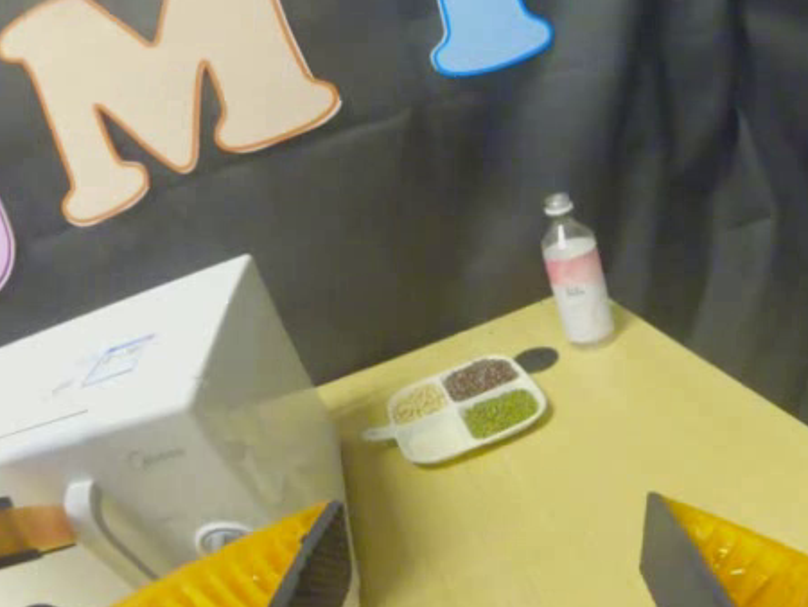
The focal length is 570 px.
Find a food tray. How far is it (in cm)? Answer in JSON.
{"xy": [478, 395], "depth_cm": 58.6}
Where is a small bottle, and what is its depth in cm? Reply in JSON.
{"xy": [575, 261], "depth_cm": 58.8}
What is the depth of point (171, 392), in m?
0.266
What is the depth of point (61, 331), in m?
0.445
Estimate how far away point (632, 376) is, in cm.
55.6
